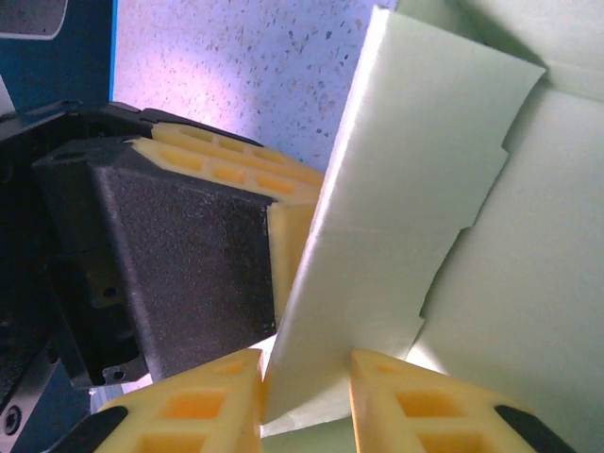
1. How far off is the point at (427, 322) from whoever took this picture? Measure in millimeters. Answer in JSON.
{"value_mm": 99}
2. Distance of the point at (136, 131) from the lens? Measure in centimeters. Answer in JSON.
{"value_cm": 10.2}
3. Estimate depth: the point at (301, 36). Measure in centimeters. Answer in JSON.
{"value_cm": 14.3}
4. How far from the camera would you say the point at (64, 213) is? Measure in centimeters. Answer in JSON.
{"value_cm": 7.8}
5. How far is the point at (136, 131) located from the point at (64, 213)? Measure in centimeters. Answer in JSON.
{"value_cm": 3.4}
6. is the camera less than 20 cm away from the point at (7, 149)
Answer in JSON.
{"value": true}
